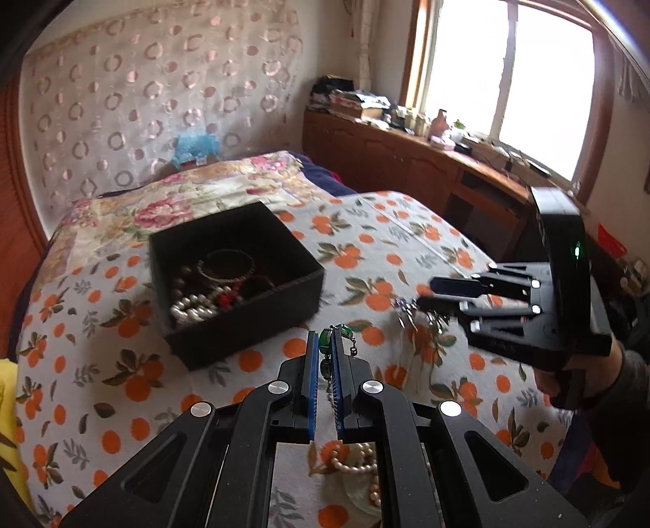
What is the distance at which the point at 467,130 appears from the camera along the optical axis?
4.194 feet

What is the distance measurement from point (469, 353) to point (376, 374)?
0.105 metres

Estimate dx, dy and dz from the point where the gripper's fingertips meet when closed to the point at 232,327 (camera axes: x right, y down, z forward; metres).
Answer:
(-0.065, 0.001, 0.035)

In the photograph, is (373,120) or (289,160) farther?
(373,120)

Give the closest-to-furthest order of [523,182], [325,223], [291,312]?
[291,312]
[325,223]
[523,182]

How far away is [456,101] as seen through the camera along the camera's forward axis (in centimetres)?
131.1

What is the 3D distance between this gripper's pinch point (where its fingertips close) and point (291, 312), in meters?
0.073

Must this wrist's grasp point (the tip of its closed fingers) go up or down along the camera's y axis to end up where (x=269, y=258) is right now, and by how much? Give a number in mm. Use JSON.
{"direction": "up", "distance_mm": 54}

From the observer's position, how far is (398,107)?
151.5cm

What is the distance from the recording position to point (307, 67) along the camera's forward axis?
158.8cm

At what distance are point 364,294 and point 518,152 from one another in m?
1.640

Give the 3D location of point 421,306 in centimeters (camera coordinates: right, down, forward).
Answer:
(8.8, 2.7, 21.5)

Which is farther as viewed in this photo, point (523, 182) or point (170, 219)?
point (523, 182)

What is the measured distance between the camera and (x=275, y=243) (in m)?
0.246

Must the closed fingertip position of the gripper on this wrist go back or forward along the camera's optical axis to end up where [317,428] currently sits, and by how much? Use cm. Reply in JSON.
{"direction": "forward", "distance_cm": 2.5}

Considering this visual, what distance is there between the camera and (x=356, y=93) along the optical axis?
1.460 metres

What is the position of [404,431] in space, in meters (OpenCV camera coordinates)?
(0.021, 0.041, 0.054)

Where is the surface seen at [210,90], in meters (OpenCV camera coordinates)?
(-0.868, -1.413, 1.361)

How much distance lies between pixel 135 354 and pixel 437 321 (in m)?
0.294

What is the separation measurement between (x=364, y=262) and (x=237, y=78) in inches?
78.63

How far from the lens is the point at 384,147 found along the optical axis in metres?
1.412

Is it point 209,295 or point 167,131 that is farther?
point 167,131

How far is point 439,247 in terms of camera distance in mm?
337

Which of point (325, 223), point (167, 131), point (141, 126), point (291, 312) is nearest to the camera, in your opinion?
point (291, 312)

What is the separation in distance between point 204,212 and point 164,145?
120.7cm

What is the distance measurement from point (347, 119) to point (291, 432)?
75.52 inches

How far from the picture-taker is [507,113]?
1021 mm
